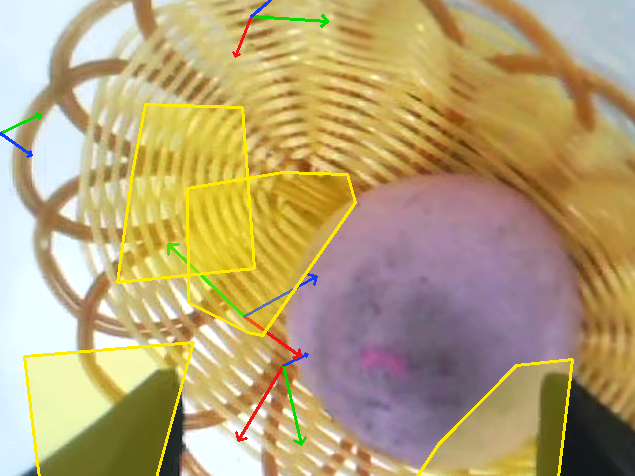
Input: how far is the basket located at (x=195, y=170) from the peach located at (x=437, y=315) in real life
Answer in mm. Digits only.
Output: 77
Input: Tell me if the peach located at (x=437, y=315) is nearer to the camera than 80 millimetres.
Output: No
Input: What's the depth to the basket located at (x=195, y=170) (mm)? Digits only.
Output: 175
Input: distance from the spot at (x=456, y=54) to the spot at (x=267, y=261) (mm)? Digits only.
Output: 73
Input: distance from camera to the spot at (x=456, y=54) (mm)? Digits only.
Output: 133
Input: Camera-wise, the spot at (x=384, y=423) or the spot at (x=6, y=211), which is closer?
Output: spot at (x=384, y=423)
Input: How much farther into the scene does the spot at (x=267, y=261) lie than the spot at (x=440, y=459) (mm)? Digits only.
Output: 47
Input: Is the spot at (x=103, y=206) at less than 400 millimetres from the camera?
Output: Yes
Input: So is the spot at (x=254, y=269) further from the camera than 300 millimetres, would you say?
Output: No
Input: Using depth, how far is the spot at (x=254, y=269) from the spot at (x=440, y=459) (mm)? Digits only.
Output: 69
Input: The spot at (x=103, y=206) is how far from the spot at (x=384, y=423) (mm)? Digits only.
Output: 82
